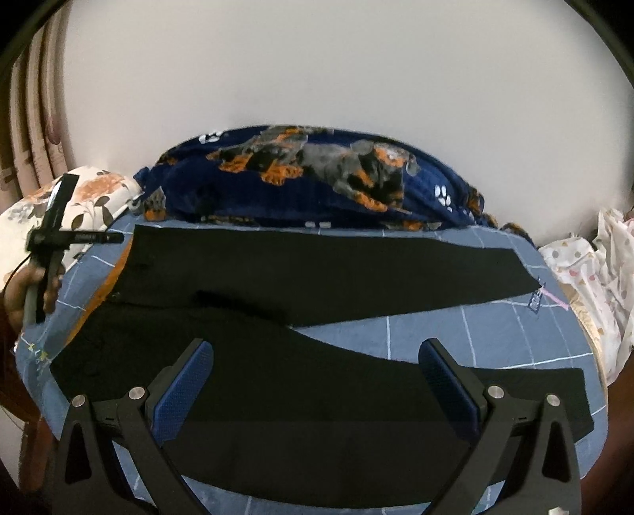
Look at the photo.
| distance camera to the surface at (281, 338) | 27.3 centimetres |
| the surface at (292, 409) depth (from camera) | 21.5 centimetres |
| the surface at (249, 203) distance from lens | 44.0 centimetres |
